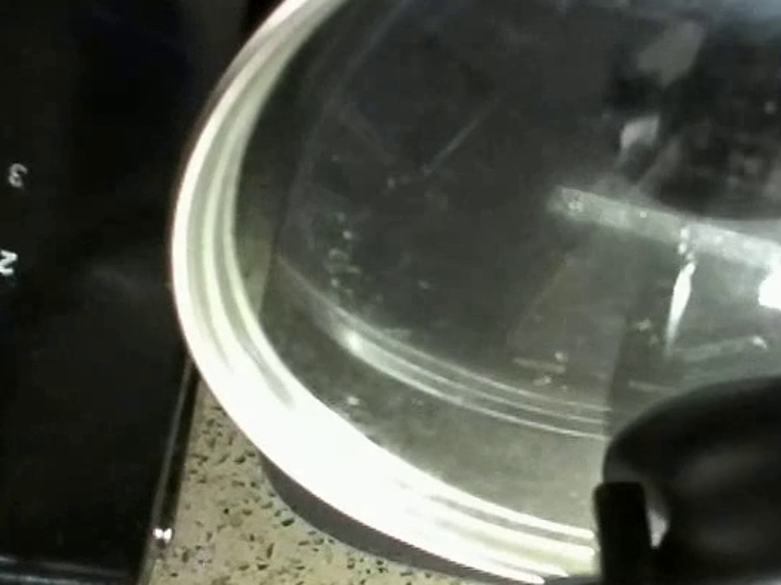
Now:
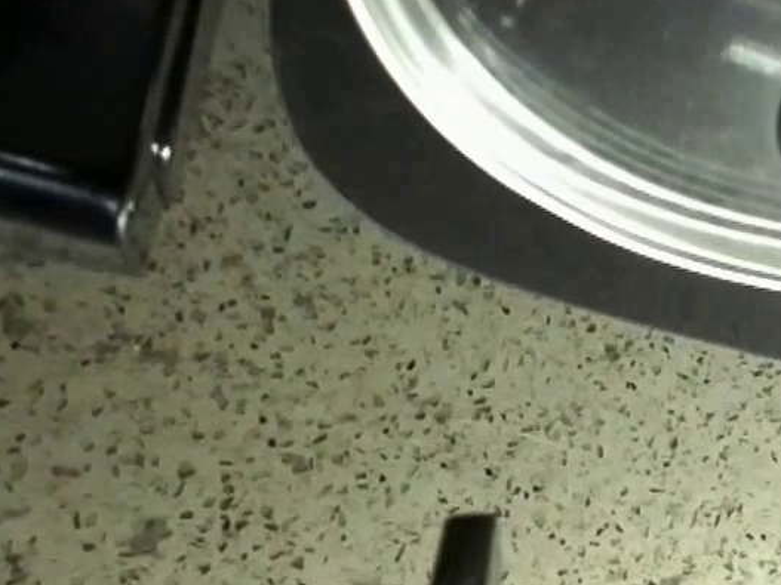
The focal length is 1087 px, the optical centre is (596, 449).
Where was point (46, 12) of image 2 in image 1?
[68, 443]
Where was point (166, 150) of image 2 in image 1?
[169, 534]
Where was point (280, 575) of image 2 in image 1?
out of view
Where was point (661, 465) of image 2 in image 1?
out of view
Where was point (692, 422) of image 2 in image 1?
out of view
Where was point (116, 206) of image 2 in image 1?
out of view
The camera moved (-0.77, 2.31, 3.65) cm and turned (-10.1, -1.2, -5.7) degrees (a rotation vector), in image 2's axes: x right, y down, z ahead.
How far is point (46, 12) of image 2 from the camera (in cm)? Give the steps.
Match in image 1: (68, 443)
Lens distortion: small
With the camera's turn undone = (68, 443) rotated by (10.1, 1.2, 5.7) degrees = (98, 198)
Parallax in y = 198 - 12 = 186 px
Pixels from centre = 198 - 449 = -251 px
Depth = (focal length × move down - pixels from centre × move ahead) / parallax = (1087 × 2.31 - (-251) × 3.65) / 186 = (2510.97 - (-916.15)) / 186 = 3427.12 / 186 = 18.4 cm
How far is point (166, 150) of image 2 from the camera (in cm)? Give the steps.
Match in image 1: (169, 534)
Lens distortion: small
With the camera's turn undone = (169, 534) rotated by (10.1, 1.2, 5.7) degrees = (196, 301)
Parallax in y = 301 - 150 = 151 px
Pixels from centre = 301 - 449 = -148 px
Depth = (focal length × move down - pixels from centre × move ahead) / parallax = (1087 × 2.31 - (-148) × 3.65) / 151 = (2510.97 - (-540.2)) / 151 = 3051.17 / 151 = 20.2 cm
